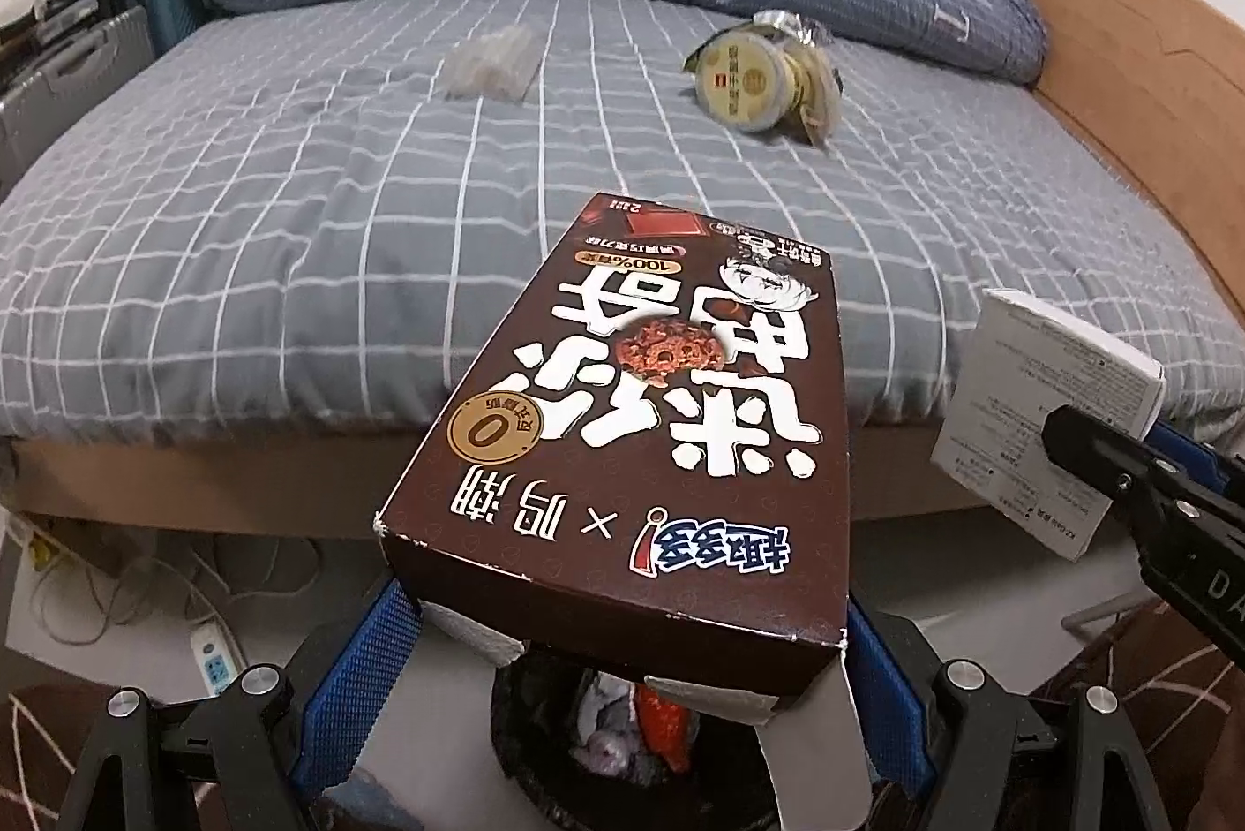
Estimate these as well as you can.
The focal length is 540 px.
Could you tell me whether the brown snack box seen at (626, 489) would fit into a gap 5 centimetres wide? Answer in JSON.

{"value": false}

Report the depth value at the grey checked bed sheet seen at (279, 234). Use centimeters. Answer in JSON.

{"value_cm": 25.9}

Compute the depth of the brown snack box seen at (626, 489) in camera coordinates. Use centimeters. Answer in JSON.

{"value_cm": 10.4}

